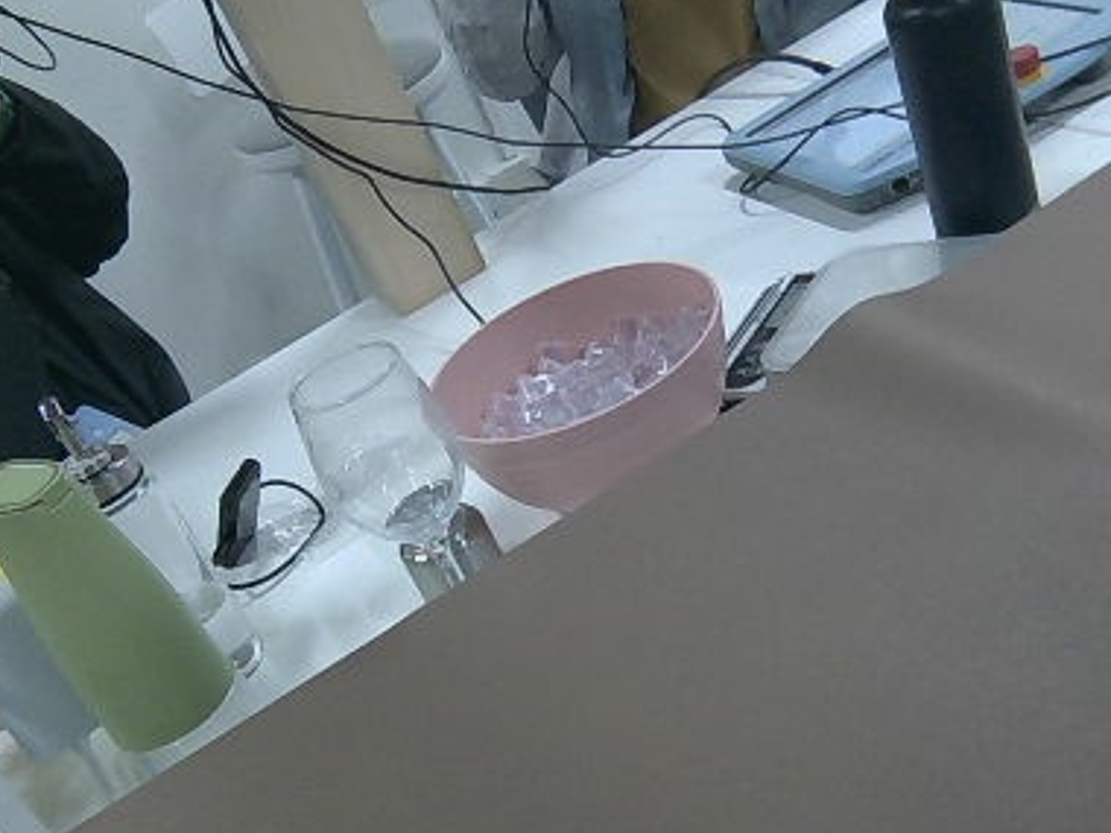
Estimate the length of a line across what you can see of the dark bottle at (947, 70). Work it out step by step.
Real size: about 6.7 cm
Opposite edges: (899, 80), (1008, 58)
Size in the image = sqrt((1008 - 899)^2 + (80 - 58)^2) = 111 px
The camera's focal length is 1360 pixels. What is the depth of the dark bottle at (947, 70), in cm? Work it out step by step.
Distance from the camera = focal length * real size / size in the image = 1360 * 6.7 / 111 = 82.1 cm
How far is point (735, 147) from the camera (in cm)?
117.6
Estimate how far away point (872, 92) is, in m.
1.17
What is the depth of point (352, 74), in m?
1.13
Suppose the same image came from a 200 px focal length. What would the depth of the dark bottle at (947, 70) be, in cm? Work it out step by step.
Distance from the camera = focal length * real size / size in the image = 200 * 6.7 / 111 = 12.1 cm
